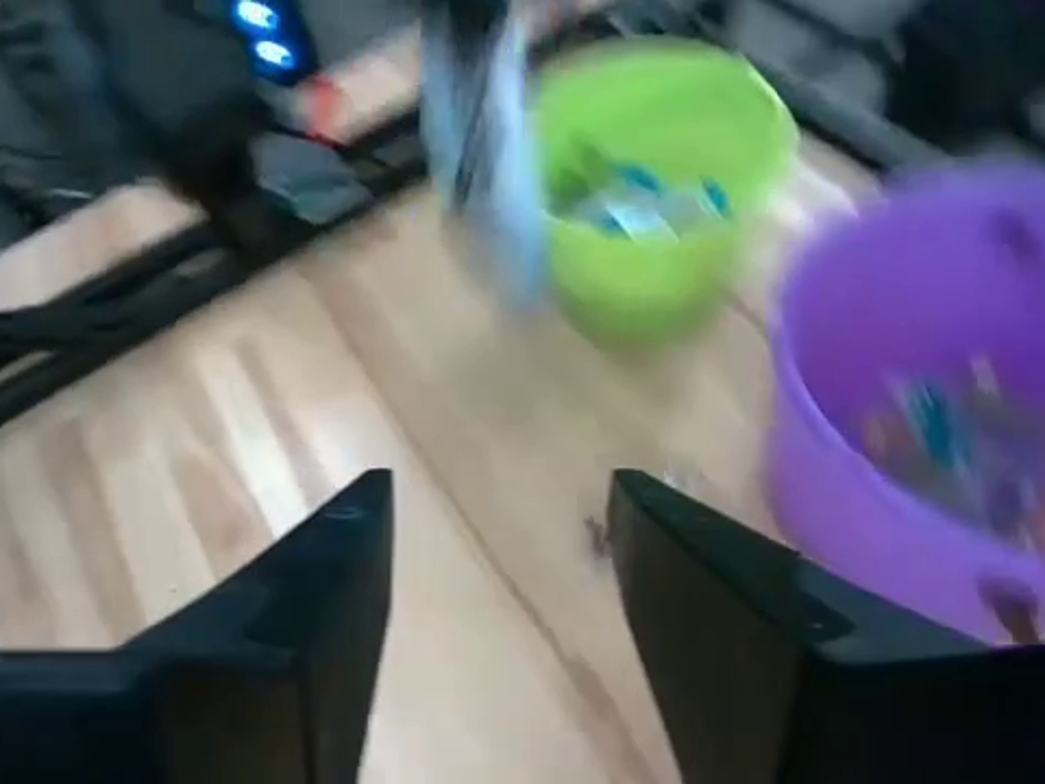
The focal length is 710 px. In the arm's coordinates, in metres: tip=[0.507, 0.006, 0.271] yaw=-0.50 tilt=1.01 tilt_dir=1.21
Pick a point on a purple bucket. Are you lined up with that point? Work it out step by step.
Purple bucket: at (978, 414)
Where the gripper would land if it went straight down: (609, 769)
Error right in the picture ≈ 0.202 m
Error up in the picture ≈ 0.146 m
Picture right, in the arm's axes = (cos(yaw), sin(yaw)) = (cos(-0.50), sin(-0.50)) = (0.878, -0.479)
Picture up, in the arm's axes = (-sin(yaw), cos(yaw)) = (0.479, 0.878)
Move = error right * picture right + error up * picture up = 0.202 * (0.878, -0.479) + 0.146 * (0.479, 0.878) = (0.247, 0.031) m
Goal = tip + move = (0.507, 0.006) + (0.247, 0.031) = (0.754, 0.037) m
Distance to move = sqrt(0.247^2 + 0.031^2) = 0.249 m
Lined up (within 0.02 m)? 0.249 >= 0.02, so no
